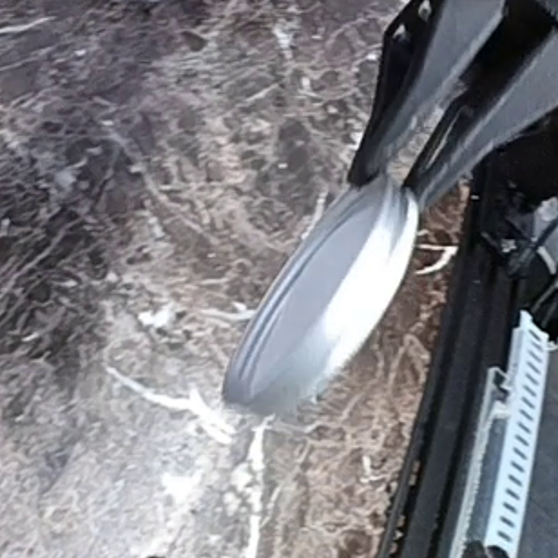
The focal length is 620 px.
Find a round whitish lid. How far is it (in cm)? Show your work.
Location: (332, 294)
Opposite edges: (254, 410), (402, 188)
Apparent size = sqrt((402 - 254)^2 + (410 - 188)^2) = 267 px
Physical size: about 7.3 cm
Distance from the camera = focal length * physical size / apparent size = 620 * 7.3 / 267 = 17.0 cm
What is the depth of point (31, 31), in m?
0.290
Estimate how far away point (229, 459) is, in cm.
28.3
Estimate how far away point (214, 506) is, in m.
0.269
